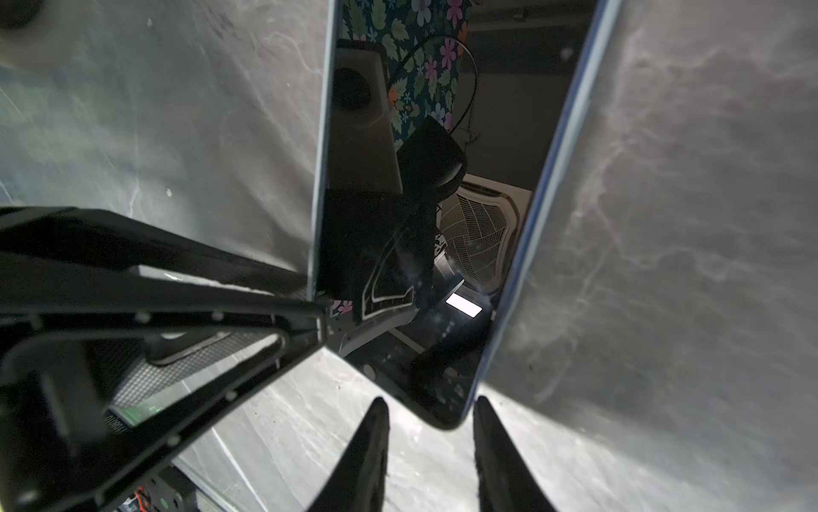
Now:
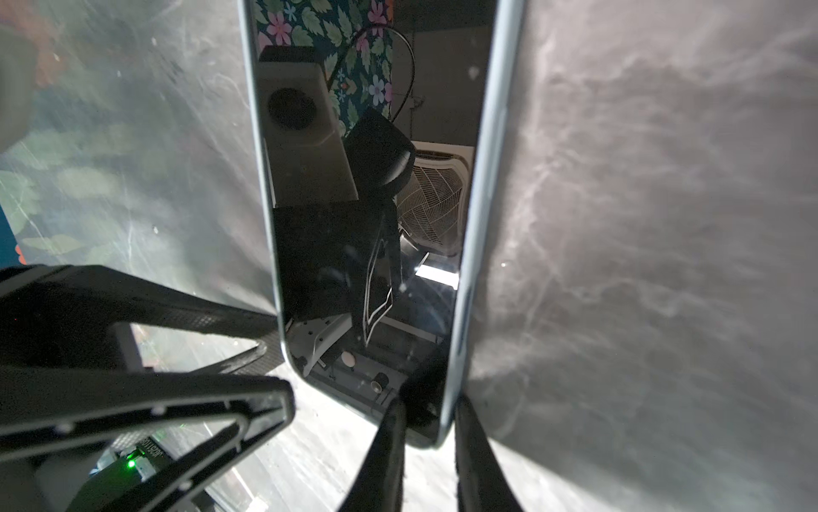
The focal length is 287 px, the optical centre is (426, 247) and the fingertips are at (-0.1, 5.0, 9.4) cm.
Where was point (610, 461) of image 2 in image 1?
[646, 417]
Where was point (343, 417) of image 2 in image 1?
[369, 389]
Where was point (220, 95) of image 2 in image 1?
[276, 54]
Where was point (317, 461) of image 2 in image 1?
[331, 436]
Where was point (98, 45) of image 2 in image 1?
out of view
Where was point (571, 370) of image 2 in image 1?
[620, 332]
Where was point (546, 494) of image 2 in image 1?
[580, 453]
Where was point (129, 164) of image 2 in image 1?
[146, 121]
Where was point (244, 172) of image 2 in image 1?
[292, 134]
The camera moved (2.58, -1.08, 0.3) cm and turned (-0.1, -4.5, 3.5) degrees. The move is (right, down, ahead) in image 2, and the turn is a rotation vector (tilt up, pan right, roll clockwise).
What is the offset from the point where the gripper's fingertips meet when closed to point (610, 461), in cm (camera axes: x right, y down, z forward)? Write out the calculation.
Same point in image 1: (646, 417)
Lens distortion: small
Without the rotation = (646, 417) rotated by (0.1, 4.5, -3.5) degrees = (695, 413)
Parallax in x = 695 - 610 = 85 px
Pixels from centre = 695 - 426 = 269 px
Depth = (focal length * move right - pixels from centre * move ahead) / parallax = (287 * 2.58 - 269 * 0.3) / 85 = (740.46 - 80.7) / 85 = 659.76 / 85 = 7.8 cm
Right of the camera ~ 5.0 cm
Down from the camera ~ 5.4 cm
From the fingertips = (right, down, depth) - fingertips = (5.0, 5.4, 7.8) - (-0.1, 5.0, 9.4) = (5.1, 0.4, -1.6) cm
Is that point where the fingertips would close? no
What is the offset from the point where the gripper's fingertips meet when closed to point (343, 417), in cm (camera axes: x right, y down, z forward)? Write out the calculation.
Same point in image 1: (369, 389)
Lens distortion: small
Without the rotation = (369, 389) rotated by (0.1, 4.5, -3.5) degrees = (401, 389)
Parallax in x = 401 - 343 = 58 px
Pixels from centre = 401 - 426 = -25 px
Depth = (focal length * move right - pixels from centre * move ahead) / parallax = (287 * 2.58 - (-25) * 0.3) / 58 = (740.46 - (-7.5)) / 58 = 747.96 / 58 = 12.9 cm
Right of the camera ~ -3.8 cm
Down from the camera ~ 7.2 cm
From the fingertips = (right, down, depth) - fingertips = (-3.8, 7.2, 12.9) - (-0.1, 5.0, 9.4) = (-3.7, 2.2, 3.5) cm
Is that point where the fingertips would close? no
